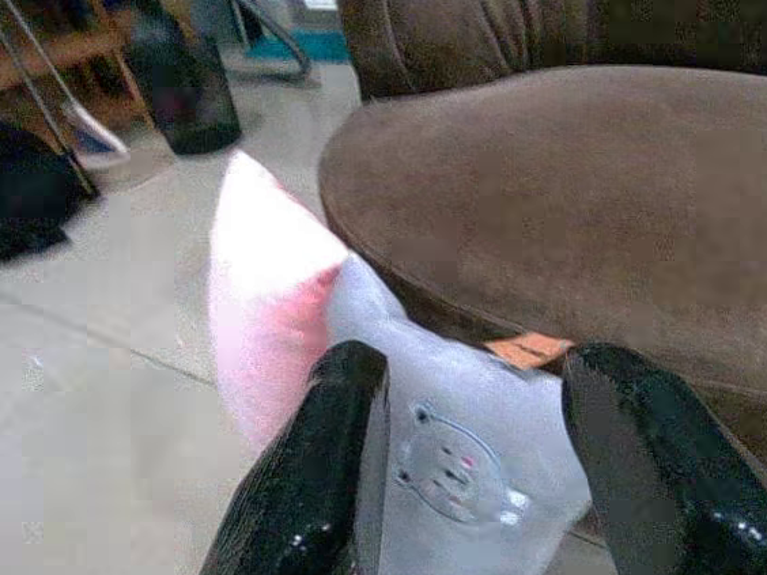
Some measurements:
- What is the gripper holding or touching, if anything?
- It seems to have a pale cushion with a cartoon animal face between its black fingers.
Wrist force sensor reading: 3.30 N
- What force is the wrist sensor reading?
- 3.30 N
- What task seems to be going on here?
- The robot seems to be picking up or moving a cushion beside a brown sofa or chair.
- Whats the length of the orange tag near (528, 351)
Measure in m. No need to be exact.
- 0.05 metres
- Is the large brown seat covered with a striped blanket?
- No, it isn't.
